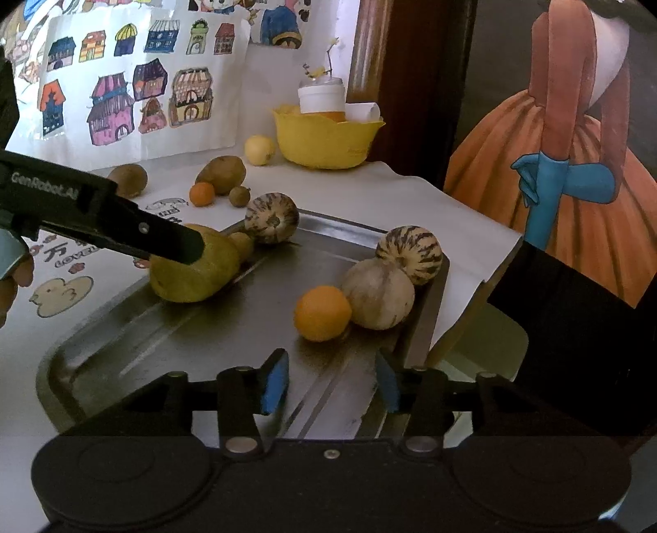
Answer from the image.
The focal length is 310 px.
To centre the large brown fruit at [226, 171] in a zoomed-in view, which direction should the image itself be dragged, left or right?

right

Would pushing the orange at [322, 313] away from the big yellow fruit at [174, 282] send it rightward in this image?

yes

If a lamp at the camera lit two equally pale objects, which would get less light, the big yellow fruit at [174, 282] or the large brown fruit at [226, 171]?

the large brown fruit

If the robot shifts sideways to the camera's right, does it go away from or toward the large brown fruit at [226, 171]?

away from

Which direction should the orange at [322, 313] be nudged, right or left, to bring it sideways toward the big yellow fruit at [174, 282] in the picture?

left

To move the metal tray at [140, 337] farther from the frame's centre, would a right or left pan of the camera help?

right

